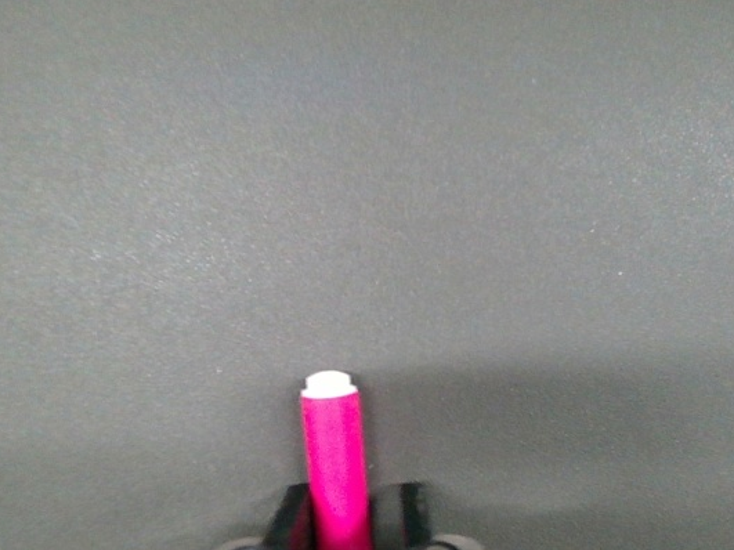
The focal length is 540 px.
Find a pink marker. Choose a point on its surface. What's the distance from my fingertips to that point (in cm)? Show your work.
Where the fingertips would meet: pixel (359, 538), depth ≈ 16.4 cm
Pink marker: pixel (337, 481), depth ≈ 14.3 cm
Ahead = object depth - fingertip depth = 14.3 - 16.4 = -2.1 cm
Right of the fingertips ≈ -0.4 cm
Down from the fingertips ≈ -2.4 cm
Distance = √(ahead² + right² + down²) = √((-2.1)² + (-0.4)² + (-2.4)²) = 3.2 cm
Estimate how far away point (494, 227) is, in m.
0.156
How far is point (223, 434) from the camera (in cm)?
15.4
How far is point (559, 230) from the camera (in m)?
0.156
